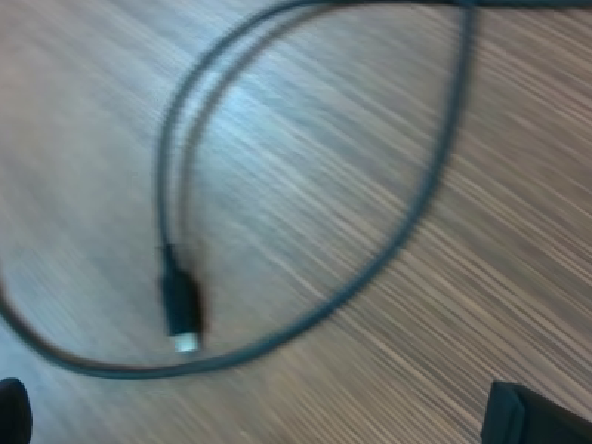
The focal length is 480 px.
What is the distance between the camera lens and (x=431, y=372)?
164mm

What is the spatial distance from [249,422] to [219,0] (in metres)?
0.172

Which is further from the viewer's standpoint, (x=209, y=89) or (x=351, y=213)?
(x=209, y=89)

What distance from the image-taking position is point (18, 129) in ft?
0.708

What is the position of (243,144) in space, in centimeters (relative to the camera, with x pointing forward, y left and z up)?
(19.2, 2.1, 3.1)

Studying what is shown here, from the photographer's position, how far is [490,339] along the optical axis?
0.162 m

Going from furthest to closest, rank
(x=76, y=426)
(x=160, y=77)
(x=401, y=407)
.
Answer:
(x=160, y=77) > (x=76, y=426) > (x=401, y=407)

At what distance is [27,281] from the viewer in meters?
0.200

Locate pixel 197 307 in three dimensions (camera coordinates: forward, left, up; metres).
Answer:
(0.184, 0.038, -0.033)

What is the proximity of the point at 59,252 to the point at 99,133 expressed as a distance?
5.4 centimetres

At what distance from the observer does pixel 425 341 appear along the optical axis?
6.55 inches

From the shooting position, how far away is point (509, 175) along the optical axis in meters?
0.171

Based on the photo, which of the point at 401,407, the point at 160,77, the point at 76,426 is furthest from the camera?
the point at 160,77

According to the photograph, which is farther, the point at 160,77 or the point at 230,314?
the point at 160,77

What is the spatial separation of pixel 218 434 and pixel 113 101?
0.478ft

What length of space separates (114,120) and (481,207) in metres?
0.153

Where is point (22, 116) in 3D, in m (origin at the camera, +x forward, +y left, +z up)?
(0.216, 0.128, 0.050)

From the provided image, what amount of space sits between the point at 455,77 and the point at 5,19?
0.214 metres

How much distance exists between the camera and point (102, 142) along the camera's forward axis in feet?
0.673

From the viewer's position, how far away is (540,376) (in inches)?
6.21

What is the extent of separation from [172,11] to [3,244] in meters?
0.129

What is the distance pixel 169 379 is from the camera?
7.12 inches
